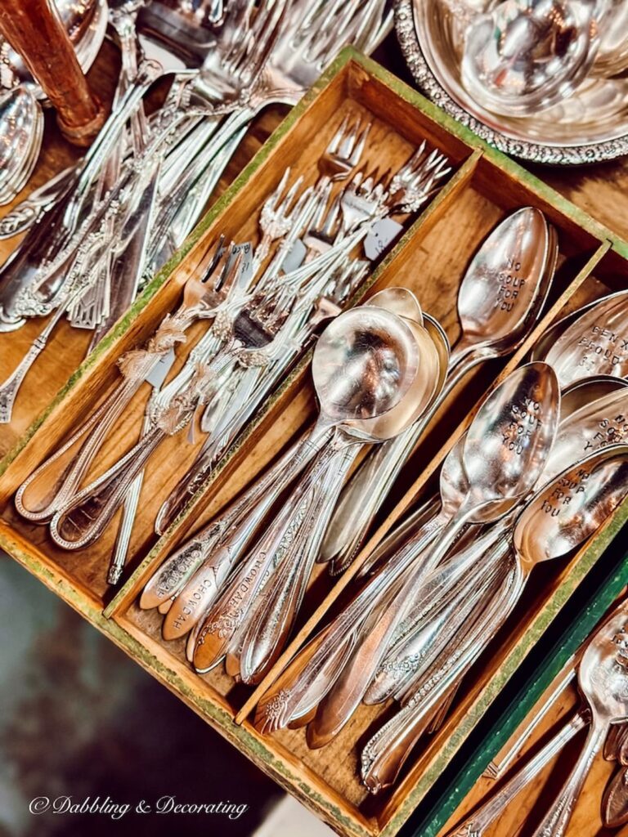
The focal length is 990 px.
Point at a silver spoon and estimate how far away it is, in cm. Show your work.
Position in the image: (473, 500)
Edges: (275, 728), (553, 377)
Size in the image = sqrt((553 - 275)^2 + (728 - 377)^2) = 448 px
Actual size ≈ 18.8 cm
Distance from the camera = focal length * actual size / size in the image = 990 * 18.8 / 448 = 41.5 cm
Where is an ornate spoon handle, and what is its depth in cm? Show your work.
Position in the image: (293, 568)
Edges: (246, 682), (352, 441)
Size in the image = sqrt((352 - 246)^2 + (682 - 441)^2) = 263 px
Actual size ≈ 10.9 cm
Distance from the camera = focal length * actual size / size in the image = 990 * 10.9 / 263 = 41.0 cm
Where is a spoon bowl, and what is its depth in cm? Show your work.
Position in the image: (363, 364)
Edges: (330, 420), (393, 315)
Size in the image = sqrt((393 - 330)^2 + (420 - 315)^2) = 122 px
Actual size ≈ 5.2 cm
Distance from the camera = focal length * actual size / size in the image = 990 * 5.2 / 122 = 42.2 cm
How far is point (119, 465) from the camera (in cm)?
42.1
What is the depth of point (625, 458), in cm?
41.0
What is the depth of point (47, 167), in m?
0.459
